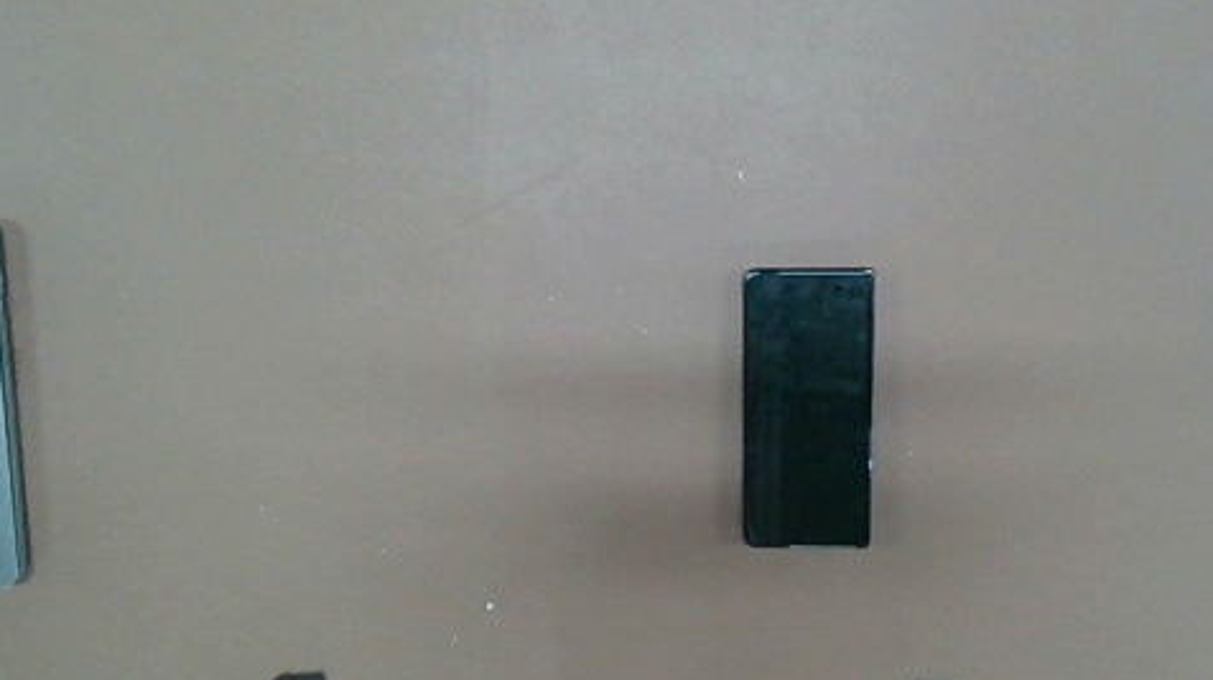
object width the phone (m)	0.071
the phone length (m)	0.155
